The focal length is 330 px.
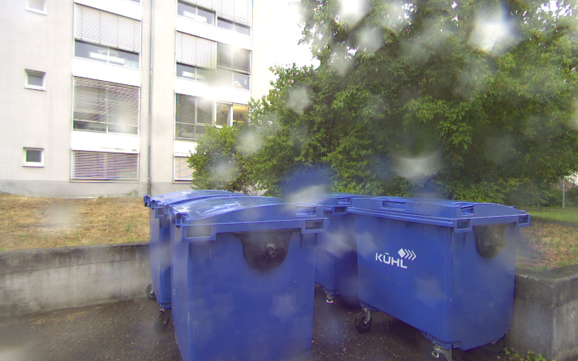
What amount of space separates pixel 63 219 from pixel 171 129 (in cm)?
1071

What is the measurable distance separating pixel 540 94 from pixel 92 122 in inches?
626

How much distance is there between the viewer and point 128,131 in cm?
1541

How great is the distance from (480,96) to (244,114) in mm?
5395

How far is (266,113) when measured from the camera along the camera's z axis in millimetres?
8343

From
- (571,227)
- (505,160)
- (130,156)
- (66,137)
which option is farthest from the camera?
(130,156)

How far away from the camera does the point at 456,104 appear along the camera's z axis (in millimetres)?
5901

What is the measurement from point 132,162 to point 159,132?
192cm

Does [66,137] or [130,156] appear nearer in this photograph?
[66,137]

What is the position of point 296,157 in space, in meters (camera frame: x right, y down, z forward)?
(0.17, -0.50, 7.45)

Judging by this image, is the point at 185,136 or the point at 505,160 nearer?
the point at 505,160

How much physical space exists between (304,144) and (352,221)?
4.47 meters

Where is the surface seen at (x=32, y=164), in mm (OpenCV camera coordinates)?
(-10533, -611, 13181)

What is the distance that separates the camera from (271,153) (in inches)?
347

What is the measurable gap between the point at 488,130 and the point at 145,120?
46.9 feet

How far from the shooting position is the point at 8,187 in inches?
502

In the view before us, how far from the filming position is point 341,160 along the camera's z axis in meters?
7.19

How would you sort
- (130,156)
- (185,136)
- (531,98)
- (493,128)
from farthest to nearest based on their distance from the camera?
(185,136) > (130,156) > (493,128) > (531,98)

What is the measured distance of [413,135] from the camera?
7588 mm

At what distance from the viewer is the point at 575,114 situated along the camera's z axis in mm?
6569

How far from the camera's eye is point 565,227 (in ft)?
19.5

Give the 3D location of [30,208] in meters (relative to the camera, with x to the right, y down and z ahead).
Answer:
(-6.48, 0.68, 8.05)

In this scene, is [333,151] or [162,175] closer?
[333,151]
